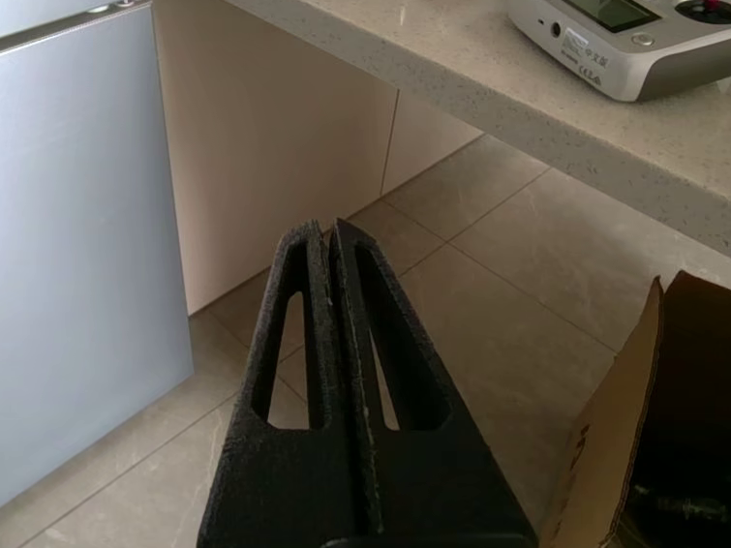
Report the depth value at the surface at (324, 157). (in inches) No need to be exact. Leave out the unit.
50
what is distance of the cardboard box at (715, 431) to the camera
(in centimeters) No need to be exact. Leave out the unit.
121
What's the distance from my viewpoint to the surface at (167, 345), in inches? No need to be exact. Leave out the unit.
44
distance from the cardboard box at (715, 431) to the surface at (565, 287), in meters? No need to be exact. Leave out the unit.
0.46
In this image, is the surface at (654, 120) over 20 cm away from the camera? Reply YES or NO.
YES
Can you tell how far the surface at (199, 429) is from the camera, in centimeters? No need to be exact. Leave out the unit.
120
